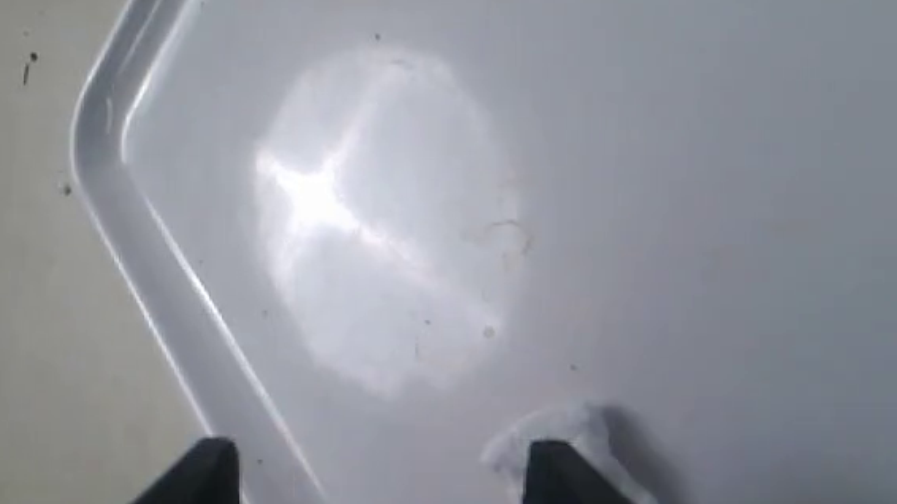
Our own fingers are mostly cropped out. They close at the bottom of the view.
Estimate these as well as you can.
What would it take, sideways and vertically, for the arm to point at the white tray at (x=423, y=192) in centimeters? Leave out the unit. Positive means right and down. (1, -3)
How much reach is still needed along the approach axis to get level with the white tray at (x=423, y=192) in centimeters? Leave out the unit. 8
